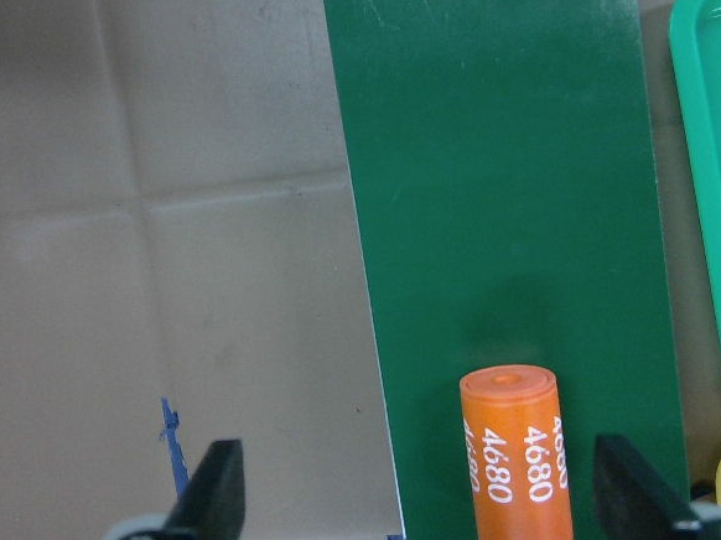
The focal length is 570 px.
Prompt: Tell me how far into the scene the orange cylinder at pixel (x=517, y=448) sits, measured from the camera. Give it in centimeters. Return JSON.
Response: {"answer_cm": 23.2}

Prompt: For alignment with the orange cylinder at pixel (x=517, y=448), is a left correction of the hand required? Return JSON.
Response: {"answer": false}

